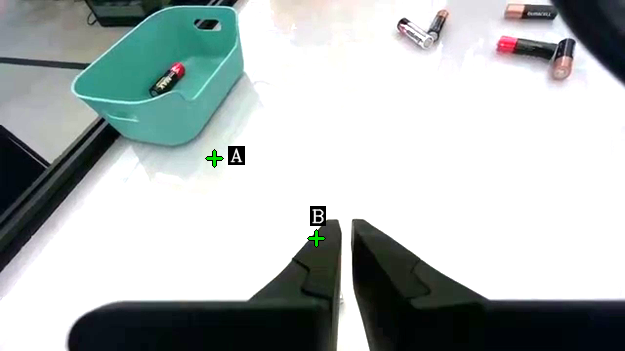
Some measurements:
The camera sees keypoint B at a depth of 9 cm.
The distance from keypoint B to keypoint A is 21 cm.
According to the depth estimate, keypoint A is 27 cm from the camera.
